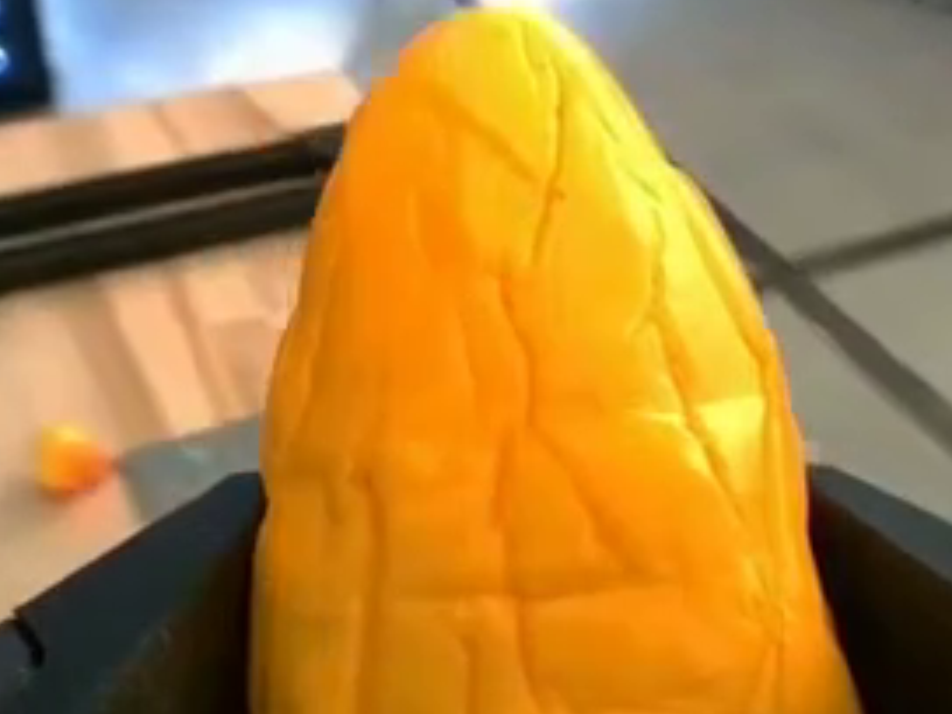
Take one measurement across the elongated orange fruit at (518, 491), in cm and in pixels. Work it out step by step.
Physical span ≈ 4.0 cm
Opposite edges: (267, 491), (803, 491)
Span in pixels = 803 − 267 = 536 px
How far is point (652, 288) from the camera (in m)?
0.085
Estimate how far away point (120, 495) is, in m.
0.536
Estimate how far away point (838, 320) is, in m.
2.022
